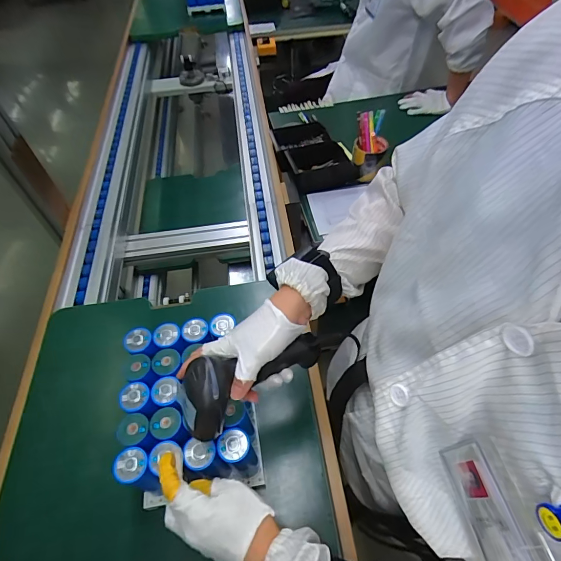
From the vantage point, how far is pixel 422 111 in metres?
0.96

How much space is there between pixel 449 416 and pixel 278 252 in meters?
0.63

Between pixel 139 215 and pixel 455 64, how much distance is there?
35.60 inches

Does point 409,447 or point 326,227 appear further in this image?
point 326,227

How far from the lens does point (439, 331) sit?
0.930 feet

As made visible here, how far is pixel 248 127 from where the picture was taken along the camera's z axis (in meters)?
0.90

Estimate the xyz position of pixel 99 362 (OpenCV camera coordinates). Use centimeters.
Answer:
(-32.2, 14.6, 66.1)

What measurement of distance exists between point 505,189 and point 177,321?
58.3 centimetres

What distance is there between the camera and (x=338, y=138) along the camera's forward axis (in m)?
1.00

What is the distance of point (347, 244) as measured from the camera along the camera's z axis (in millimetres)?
428

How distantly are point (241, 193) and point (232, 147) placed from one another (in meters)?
0.17

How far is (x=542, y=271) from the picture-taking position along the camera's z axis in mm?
204

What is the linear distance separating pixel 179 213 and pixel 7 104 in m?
1.31

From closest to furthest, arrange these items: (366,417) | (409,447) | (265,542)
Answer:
(409,447) < (265,542) < (366,417)

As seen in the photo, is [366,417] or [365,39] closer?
[366,417]

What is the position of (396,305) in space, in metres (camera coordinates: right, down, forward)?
(0.115, 0.024, 0.367)

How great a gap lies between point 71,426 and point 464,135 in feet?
2.21

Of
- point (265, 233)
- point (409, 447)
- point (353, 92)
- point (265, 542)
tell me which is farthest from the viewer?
point (353, 92)

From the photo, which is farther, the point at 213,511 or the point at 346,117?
the point at 346,117

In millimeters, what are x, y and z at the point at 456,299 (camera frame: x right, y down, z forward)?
(129, 14, 271)

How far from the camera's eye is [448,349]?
268 millimetres

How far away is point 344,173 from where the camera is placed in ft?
2.77

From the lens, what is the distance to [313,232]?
32.55 inches
